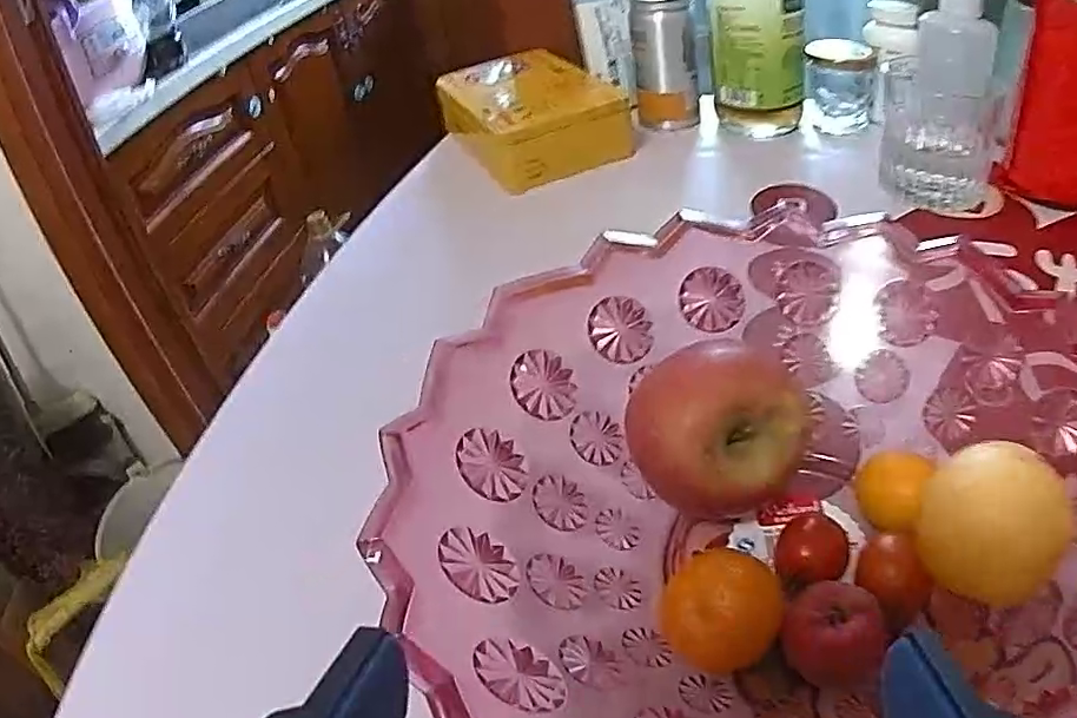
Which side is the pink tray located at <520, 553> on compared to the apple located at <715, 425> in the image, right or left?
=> left
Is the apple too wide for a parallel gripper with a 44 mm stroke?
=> yes
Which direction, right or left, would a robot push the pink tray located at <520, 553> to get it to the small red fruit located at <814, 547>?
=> right
